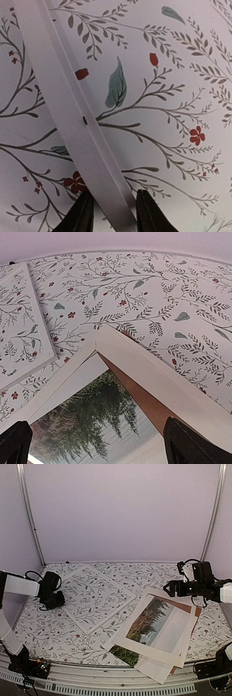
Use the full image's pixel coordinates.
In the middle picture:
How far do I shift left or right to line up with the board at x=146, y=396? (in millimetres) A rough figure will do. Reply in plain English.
Roughly 75 millimetres to the right for the board at x=146, y=396.
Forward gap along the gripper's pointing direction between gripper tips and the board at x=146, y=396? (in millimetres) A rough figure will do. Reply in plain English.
About 109 millimetres along the axis.
